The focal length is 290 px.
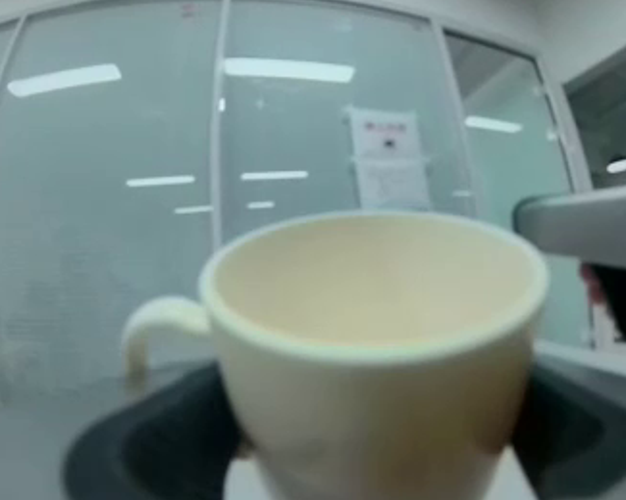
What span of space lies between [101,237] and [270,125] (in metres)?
0.709

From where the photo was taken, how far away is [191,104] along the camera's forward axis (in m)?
0.987

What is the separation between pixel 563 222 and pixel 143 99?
1.270m

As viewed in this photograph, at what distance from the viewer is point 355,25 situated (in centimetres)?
112.1

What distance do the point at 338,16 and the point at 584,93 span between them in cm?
434.4

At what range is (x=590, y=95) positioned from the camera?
271.9 centimetres

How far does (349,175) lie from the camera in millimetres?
1061

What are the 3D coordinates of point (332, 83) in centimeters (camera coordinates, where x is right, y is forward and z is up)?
(6.0, 107.8, 68.3)

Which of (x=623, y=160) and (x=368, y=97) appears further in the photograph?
(x=623, y=160)

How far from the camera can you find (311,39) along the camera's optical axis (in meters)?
1.081

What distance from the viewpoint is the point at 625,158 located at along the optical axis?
3.072 meters

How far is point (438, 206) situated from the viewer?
1111 mm

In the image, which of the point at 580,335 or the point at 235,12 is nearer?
the point at 235,12

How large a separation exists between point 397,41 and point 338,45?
32.2 centimetres

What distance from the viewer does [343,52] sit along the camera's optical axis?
1.100 meters

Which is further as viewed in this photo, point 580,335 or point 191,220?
point 580,335

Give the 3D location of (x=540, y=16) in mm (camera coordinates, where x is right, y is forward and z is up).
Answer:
(1656, 1349, 1775)
